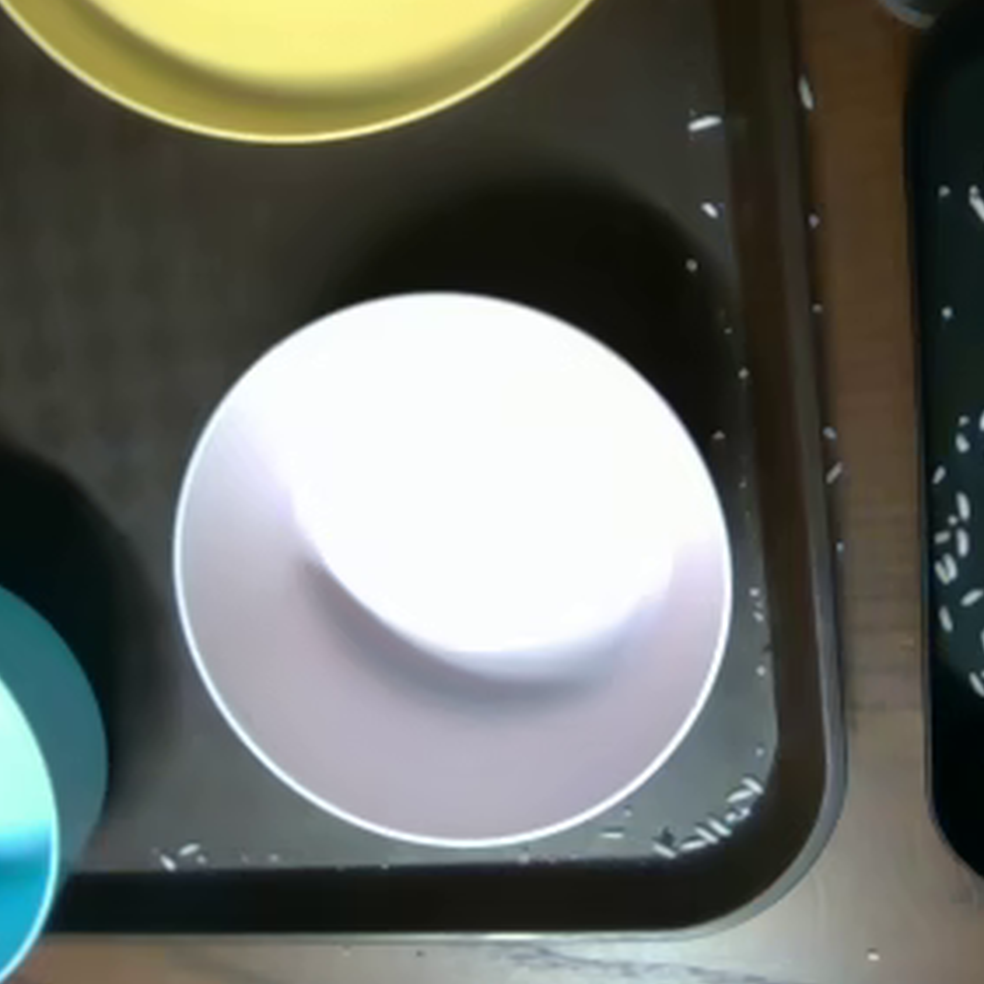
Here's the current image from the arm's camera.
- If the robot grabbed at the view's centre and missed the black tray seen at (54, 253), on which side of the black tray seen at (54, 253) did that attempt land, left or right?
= right
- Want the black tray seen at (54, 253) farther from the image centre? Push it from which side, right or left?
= right
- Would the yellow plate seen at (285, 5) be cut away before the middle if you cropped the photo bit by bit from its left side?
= yes
